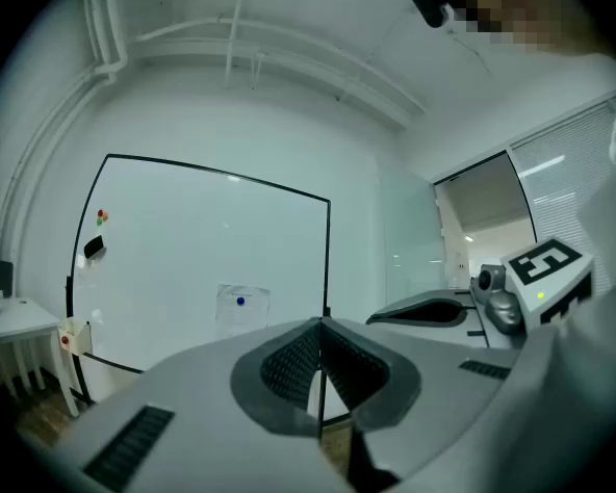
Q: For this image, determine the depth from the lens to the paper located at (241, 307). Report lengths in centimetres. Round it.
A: Around 56 cm.
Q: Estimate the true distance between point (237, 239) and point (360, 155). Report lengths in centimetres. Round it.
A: Roughly 139 cm in a straight line.
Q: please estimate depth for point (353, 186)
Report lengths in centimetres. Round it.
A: About 123 cm from the camera.
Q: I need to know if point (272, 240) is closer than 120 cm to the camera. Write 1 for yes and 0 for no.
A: 1
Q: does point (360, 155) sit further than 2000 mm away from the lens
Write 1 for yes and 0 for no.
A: 0
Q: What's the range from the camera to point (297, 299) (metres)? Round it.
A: Somewhere near 0.65 m.
